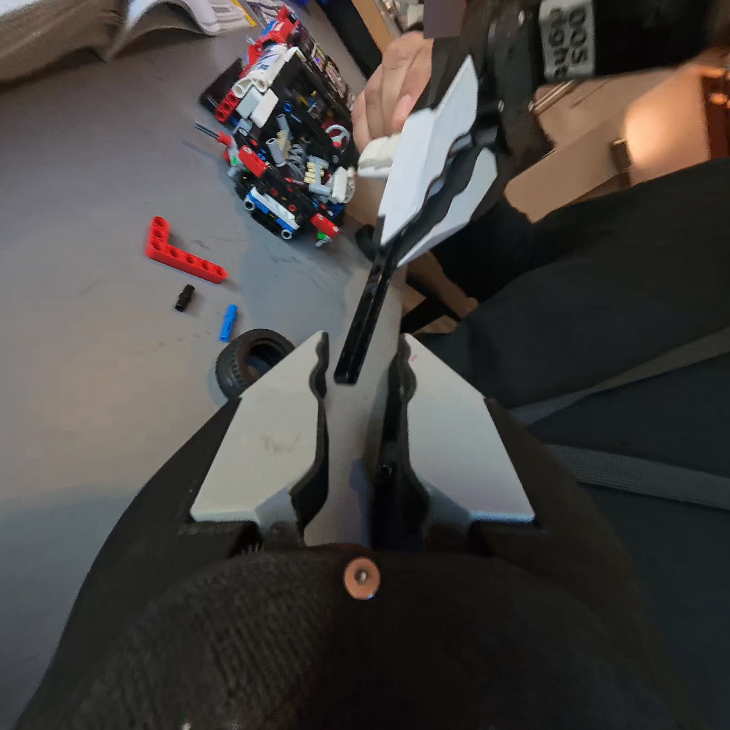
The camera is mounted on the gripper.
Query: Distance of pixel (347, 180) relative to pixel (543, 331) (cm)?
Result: 21.2
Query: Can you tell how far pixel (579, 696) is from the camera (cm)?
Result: 3.9
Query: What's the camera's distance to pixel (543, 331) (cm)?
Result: 24.4
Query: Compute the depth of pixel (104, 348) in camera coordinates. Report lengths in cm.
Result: 12.9
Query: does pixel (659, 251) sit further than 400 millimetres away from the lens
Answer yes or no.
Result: No
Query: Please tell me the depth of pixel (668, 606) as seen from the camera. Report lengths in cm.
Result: 14.3
